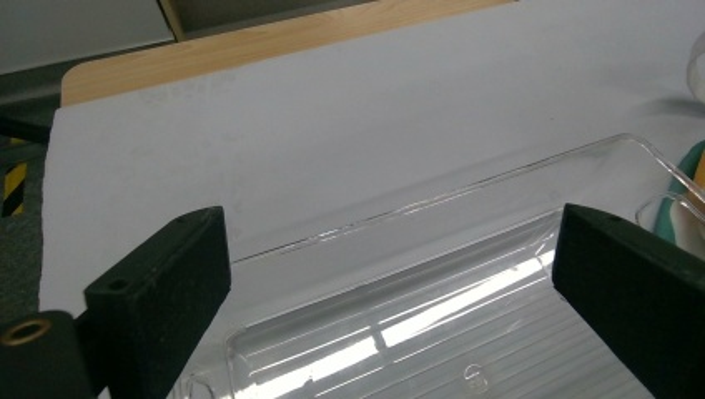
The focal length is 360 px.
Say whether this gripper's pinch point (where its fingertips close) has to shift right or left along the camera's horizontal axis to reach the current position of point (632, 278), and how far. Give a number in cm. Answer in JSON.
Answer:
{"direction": "right", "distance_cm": 4.7}

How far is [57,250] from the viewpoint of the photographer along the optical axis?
0.796 ft

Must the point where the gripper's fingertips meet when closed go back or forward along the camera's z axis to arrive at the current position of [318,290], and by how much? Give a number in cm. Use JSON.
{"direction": "forward", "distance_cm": 11.5}

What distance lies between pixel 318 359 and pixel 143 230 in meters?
0.152

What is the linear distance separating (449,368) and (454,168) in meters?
0.147

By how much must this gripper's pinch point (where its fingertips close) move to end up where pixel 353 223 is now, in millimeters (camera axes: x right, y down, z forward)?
(-9, 9, 143)

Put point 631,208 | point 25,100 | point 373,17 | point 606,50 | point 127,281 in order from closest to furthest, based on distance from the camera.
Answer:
1. point 127,281
2. point 631,208
3. point 606,50
4. point 373,17
5. point 25,100

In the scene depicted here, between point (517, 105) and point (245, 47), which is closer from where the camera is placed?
point (517, 105)

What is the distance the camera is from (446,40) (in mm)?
380

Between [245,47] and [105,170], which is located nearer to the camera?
[105,170]

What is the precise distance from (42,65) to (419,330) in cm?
152.3

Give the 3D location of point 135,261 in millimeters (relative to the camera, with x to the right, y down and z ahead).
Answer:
(-41, 12, 68)

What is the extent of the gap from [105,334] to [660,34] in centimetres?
54.4

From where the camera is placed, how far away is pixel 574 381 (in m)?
0.199

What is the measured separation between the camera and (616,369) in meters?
0.203

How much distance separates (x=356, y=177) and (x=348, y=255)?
0.217 feet

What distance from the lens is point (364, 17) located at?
1.437 ft

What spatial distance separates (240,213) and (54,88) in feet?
4.362

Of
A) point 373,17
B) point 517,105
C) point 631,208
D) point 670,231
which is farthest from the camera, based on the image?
point 373,17

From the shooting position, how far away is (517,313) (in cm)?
22.0

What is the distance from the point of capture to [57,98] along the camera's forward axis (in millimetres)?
1158

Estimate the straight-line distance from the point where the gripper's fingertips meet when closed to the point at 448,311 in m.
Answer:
0.133

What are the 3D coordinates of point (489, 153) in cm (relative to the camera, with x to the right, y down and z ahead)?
(11.2, -3.8, 29.4)

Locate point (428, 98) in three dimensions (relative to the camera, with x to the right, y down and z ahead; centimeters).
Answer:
(6.9, -9.2, 32.9)

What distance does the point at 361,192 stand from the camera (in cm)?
27.2

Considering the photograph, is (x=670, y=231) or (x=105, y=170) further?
(x=105, y=170)

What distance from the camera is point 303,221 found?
10.12 inches
